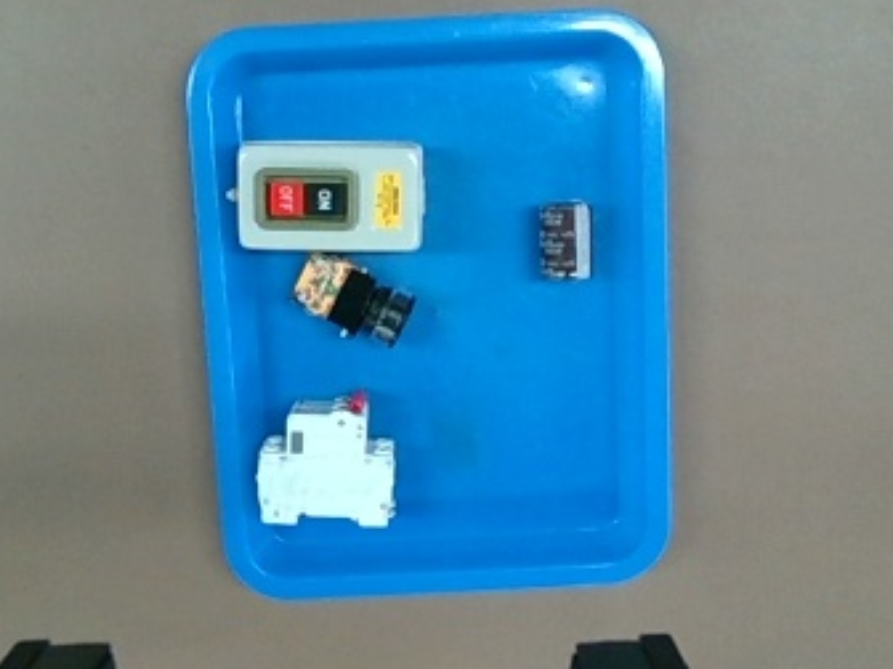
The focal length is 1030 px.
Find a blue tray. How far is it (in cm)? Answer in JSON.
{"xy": [516, 394], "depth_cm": 62.7}
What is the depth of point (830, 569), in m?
0.646
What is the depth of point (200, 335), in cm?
62.1
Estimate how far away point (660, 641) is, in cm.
20.3
